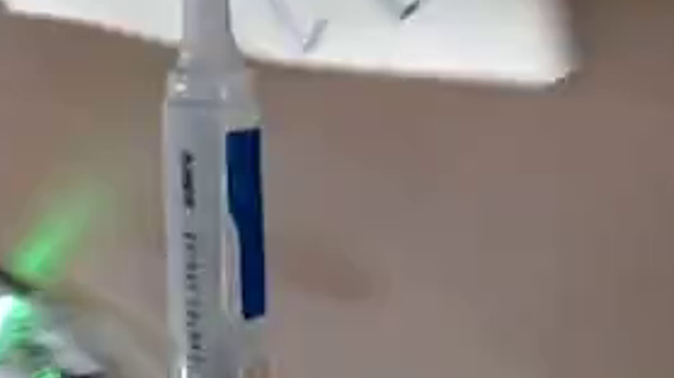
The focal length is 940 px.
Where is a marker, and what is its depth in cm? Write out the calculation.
Pixel: (216, 272)
Edges: (176, 339), (258, 336)
Size in the image = √((258 − 176)² + (339 − 336)²) = 82 px
Actual size ≈ 1.2 cm
Depth = focal length × actual size ÷ size in the image = 940 × 1.2 ÷ 82 = 13.8 cm
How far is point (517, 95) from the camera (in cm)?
34.4
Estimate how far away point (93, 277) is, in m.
0.817
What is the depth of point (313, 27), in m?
0.356
